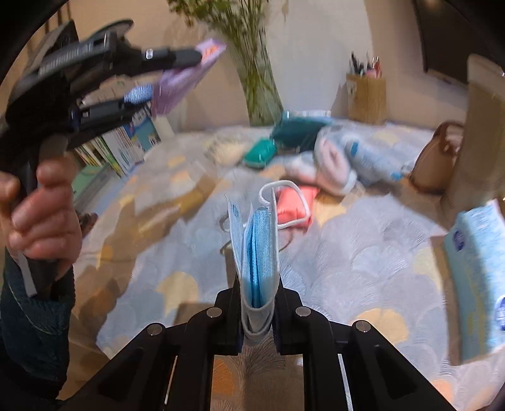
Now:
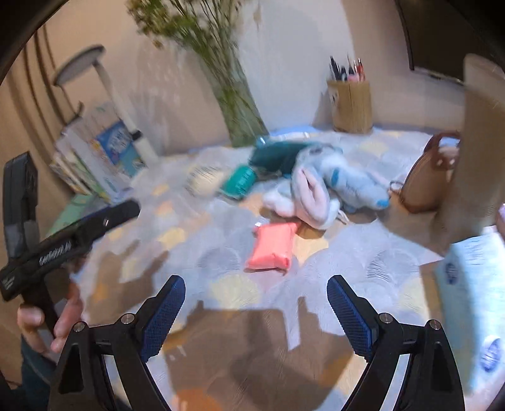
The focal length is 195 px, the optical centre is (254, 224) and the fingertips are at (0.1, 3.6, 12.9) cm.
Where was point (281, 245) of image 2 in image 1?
[304, 203]
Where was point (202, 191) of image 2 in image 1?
[223, 159]
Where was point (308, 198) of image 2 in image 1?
[330, 164]
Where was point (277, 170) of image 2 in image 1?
[297, 146]
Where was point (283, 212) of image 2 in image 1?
[306, 176]
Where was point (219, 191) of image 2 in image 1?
[239, 160]
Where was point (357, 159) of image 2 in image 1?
[372, 143]
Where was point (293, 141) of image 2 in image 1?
[315, 119]
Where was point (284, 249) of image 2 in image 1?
[307, 208]
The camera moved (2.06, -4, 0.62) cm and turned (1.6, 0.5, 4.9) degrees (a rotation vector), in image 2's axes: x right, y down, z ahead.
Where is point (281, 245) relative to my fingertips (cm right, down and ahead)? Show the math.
In image 1: (304, 203)
Lens distortion: small
Corrected for the turn = (304, 203) rotated by (-1.6, -0.5, -4.9) degrees = (300, 204)
Shift in y = 204 - 245 = -41 px
Pixels from centre = 204 - 224 = -20 px
Depth = (focal length * move down - pixels from centre * move ahead) / shift = (195 * (-4) - (-20) * 0.62) / (-41) = (-780 - (-12.4)) / (-41) = -767.6 / (-41) = 18.7 cm
Right of the camera = (x - centre x) * depth / focal length = (281 - 254) * 18.7 / 195 = 2.6 cm
Down from the camera = (y - centre y) * depth / focal length = (245 - 224) * 18.7 / 195 = 2.0 cm
Offset = (right, down, depth) - fingertips = (2.6, 2.0, 18.7) - (0.1, 3.6, 12.9) = (2.5, -1.6, 5.8) cm
Between the fingers? no
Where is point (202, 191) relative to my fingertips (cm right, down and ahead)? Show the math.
In image 1: (223, 159)
Lens distortion: too large to triangulate
Depth ~ 29.4 cm
Right of the camera ~ -8.1 cm
Down from the camera ~ -5.1 cm
Offset = (right, down, depth) - fingertips = (-8.1, -5.1, 29.4) - (0.1, 3.6, 12.9) = (-8.2, -8.7, 16.5) cm
Between the fingers? no
